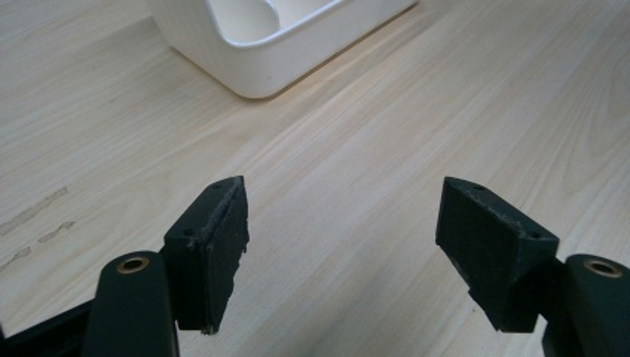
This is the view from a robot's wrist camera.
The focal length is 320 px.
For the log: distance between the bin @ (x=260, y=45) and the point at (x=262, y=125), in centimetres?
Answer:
Somewhere around 5.3 centimetres.
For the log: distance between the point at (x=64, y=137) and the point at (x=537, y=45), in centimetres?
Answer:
Somewhere around 36.7 centimetres.
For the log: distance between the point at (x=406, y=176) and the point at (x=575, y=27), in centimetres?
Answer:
Somewhere around 22.7 centimetres.
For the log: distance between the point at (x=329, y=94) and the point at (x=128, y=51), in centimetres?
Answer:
Somewhere around 18.2 centimetres.
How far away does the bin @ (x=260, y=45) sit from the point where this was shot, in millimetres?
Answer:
Approximately 188 millimetres.
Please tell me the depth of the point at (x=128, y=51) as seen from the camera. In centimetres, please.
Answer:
Close to 27.6 centimetres.
